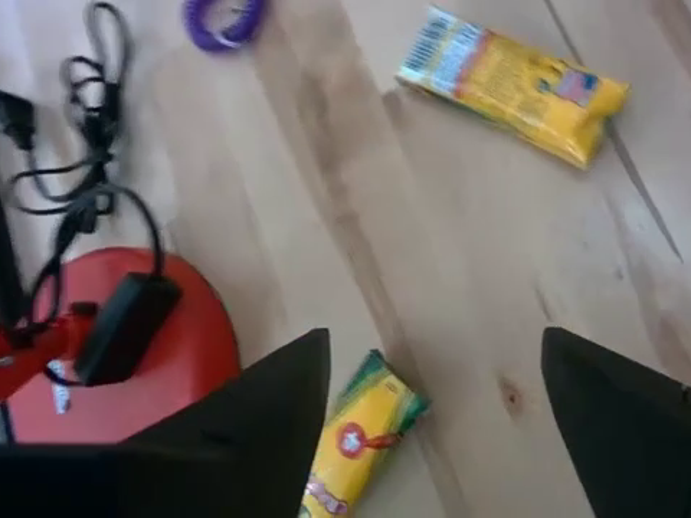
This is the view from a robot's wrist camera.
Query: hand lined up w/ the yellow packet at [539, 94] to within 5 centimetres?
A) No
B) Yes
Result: A
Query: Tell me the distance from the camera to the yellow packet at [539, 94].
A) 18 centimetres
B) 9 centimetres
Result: A
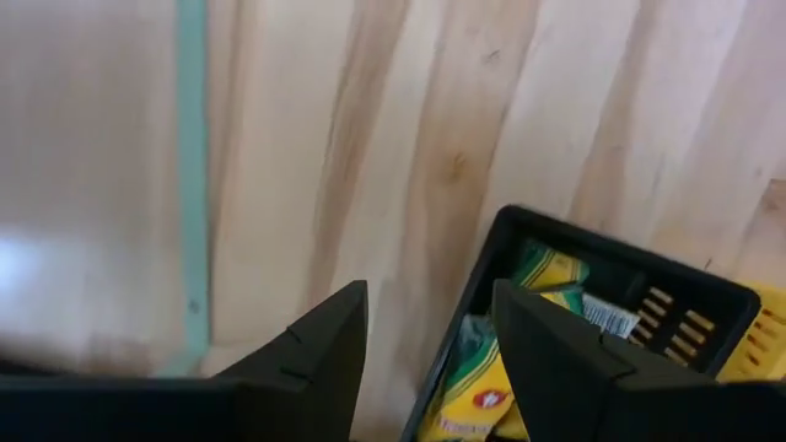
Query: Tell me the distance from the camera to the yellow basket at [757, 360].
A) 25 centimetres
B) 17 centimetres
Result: B
